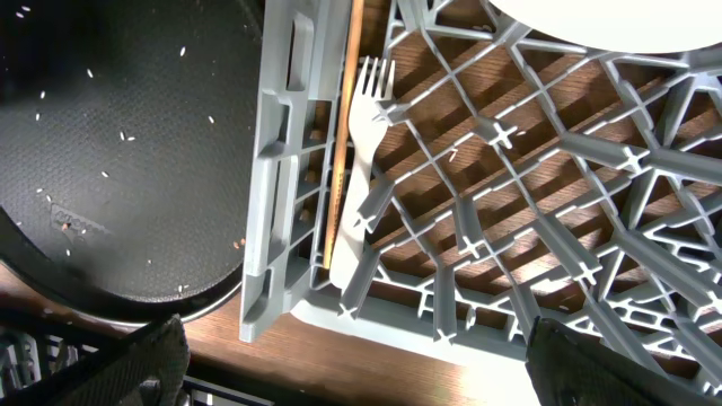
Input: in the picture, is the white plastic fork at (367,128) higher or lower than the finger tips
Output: Higher.
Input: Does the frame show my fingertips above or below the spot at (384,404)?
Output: Above.
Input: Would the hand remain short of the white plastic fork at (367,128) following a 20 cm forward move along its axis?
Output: No.
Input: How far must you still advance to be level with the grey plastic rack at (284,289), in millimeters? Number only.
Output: 126
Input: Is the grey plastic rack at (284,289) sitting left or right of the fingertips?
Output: left
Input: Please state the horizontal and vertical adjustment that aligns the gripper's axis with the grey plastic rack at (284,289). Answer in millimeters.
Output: left by 49; down by 83
